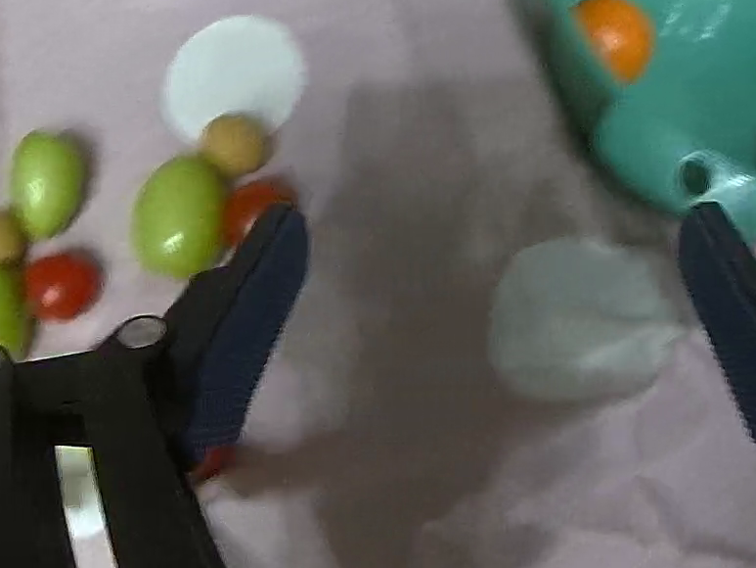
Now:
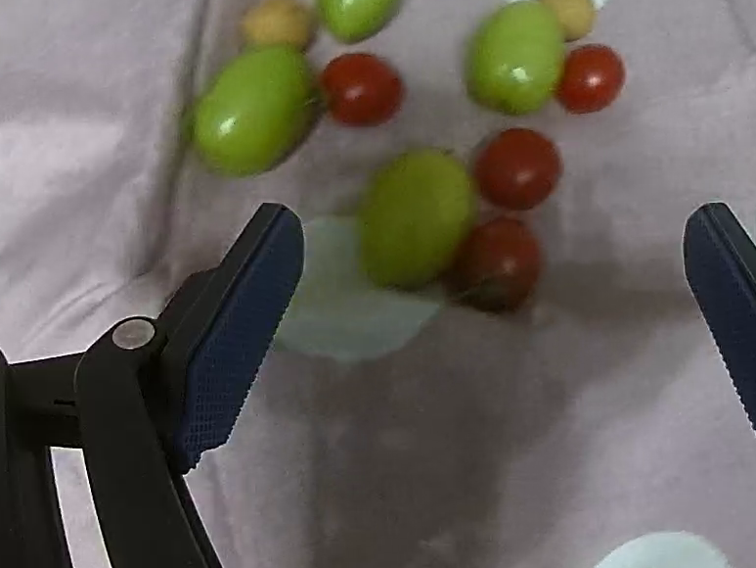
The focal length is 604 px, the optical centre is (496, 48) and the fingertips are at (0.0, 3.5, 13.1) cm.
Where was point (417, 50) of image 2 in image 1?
[114, 224]
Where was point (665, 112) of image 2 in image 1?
[356, 228]
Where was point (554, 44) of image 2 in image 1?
[204, 197]
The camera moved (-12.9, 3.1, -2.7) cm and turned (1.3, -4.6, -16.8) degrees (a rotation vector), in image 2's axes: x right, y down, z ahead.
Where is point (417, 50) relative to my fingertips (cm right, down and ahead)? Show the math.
In image 1: (114, 224)
Lens distortion: too large to triangulate
Estimated depth ≈ 24.8 cm
Right of the camera = (x - centre x) * depth / focal length = (417 - 496) * 24.8 / 604 = -3.2 cm
Down from the camera = (y - centre y) * depth / focal length = (50 - 48) * 24.8 / 604 = 0.1 cm
From the fingertips = (right, down, depth) - fingertips = (-3.2, 0.1, 24.8) - (0.0, 3.5, 13.1) = (-3.2, -3.4, 11.7) cm
Between the fingers? no
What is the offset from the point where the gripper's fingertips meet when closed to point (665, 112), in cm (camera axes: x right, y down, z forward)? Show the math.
In image 1: (356, 228)
Lens distortion: small
Without the rotation = (356, 228) rotated by (-1.3, 4.6, 16.8) degrees = (358, 199)
Parallax in x = 358 - 665 = -307 px
Pixels from centre = 358 - 496 = -138 px
Depth = (focal length * move right - pixels from centre * move ahead) / parallax = (604 * (-12.9) - (-138) * (-2.7)) / (-307) = (-7791.6 - 372.6) / (-307) = -8164.2 / (-307) = 26.6 cm
Right of the camera ≈ 7.7 cm
Down from the camera ≈ 2.9 cm
From the fingertips = (right, down, depth) - fingertips = (7.7, 2.9, 26.6) - (0.0, 3.5, 13.1) = (7.7, -0.6, 13.5) cm
Between the fingers? no
